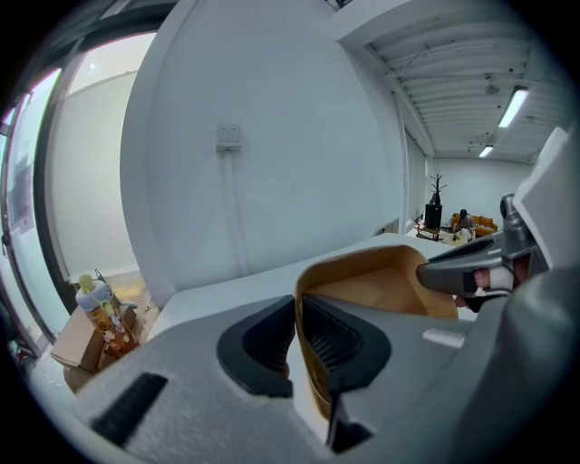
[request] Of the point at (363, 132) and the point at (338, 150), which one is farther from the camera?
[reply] The point at (363, 132)
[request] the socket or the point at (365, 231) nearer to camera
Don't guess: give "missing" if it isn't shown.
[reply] The socket
